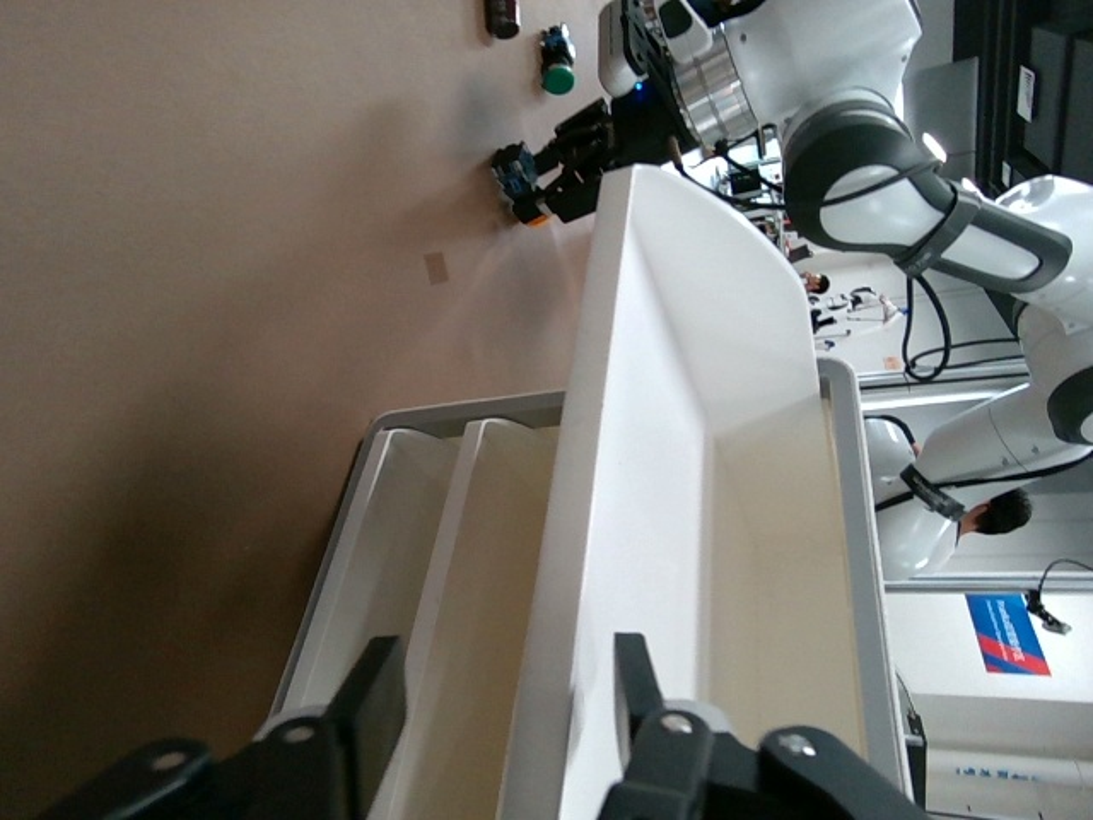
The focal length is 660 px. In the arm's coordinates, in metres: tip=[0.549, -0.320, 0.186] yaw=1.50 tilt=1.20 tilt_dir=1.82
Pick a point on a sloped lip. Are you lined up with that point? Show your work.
Sloped lip: pixel (566, 566)
Spot straight below the gripper: (29, 641)
Offset right in the image: about -0.007 m, ignoring height (the point only appears right of the landing spot because of the viewpoint)
Offset up in the image: about 0.025 m
Image right, in the arm's axes = (cos(yaw), sin(yaw)) = (cos(1.50), sin(1.50)) = (0.071, 0.997)
Image up, in the arm's axes = (-sin(yaw), cos(yaw)) = (-0.997, 0.071)
Move = offset right * image right + offset up * image up = -0.007 * (0.071, 0.997) + 0.025 * (-0.997, 0.071) = (-0.025, -0.005) m
Goal = tip + move = (0.549, -0.320) + (-0.025, -0.005) = (0.524, -0.325) m
Length of the move = sqrt((-0.025)^2 + (-0.005)^2) = 0.025 m
Lined up (within 0.02 m)? 0.025 >= 0.02, so no
